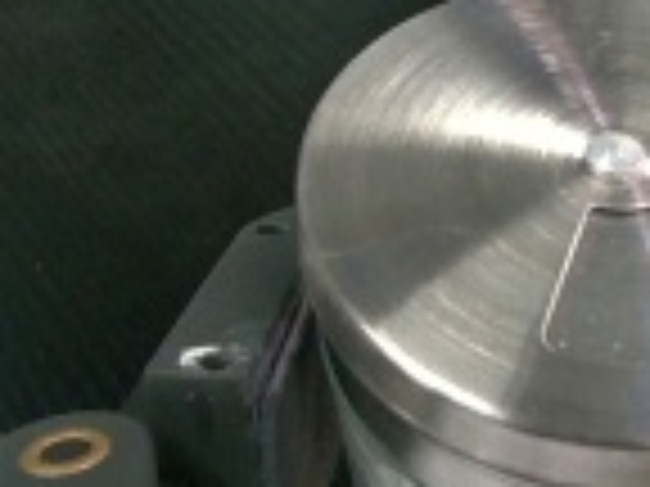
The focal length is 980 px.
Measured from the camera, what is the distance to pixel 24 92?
239mm

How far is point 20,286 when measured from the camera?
0.661 feet

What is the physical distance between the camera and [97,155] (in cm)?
22.3

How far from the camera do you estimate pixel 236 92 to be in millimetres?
233

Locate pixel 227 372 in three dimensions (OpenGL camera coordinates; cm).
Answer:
(-0.7, -0.9, -7.3)

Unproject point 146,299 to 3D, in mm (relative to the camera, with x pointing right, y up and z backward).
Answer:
(-33, -11, -197)

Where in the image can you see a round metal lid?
[616, 209]

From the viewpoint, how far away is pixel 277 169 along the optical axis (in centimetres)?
21.7

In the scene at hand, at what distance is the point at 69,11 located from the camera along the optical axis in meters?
0.26

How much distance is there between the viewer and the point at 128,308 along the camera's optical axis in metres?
0.20

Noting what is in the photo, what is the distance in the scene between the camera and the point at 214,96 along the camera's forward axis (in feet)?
0.76
